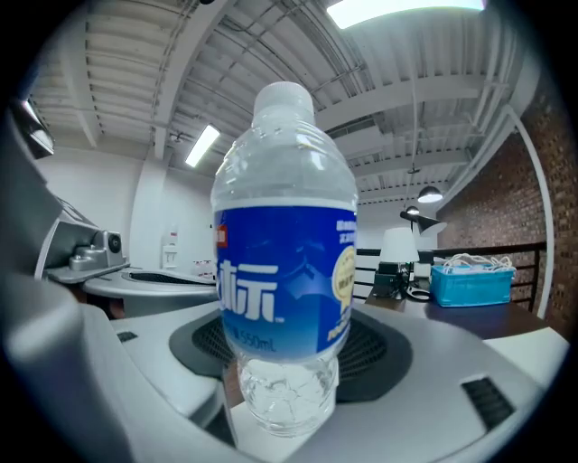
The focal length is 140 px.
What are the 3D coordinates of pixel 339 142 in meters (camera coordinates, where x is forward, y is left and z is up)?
(1.834, -0.790, 1.387)

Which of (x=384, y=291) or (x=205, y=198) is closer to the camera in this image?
(x=384, y=291)

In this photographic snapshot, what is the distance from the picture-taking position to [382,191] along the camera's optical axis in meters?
3.822

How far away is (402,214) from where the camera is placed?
69.0 cm

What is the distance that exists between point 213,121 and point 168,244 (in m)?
2.480

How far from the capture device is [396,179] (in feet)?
10.201

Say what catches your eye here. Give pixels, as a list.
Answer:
- bottle [285,272]

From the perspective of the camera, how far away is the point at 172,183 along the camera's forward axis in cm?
231.6

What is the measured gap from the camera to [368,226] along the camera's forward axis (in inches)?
187.14

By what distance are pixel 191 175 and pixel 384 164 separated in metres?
4.319

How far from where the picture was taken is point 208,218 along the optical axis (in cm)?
290.0

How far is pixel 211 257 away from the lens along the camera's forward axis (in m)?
2.942

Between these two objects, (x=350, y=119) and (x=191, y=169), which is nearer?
(x=350, y=119)

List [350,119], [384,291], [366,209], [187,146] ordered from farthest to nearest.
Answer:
[366,209] → [187,146] → [350,119] → [384,291]

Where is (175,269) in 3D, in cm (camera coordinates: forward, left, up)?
(235.8, 239.4, -79.9)

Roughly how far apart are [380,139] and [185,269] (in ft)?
14.245

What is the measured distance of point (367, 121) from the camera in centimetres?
147.1

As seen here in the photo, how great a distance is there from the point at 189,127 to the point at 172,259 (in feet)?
8.407
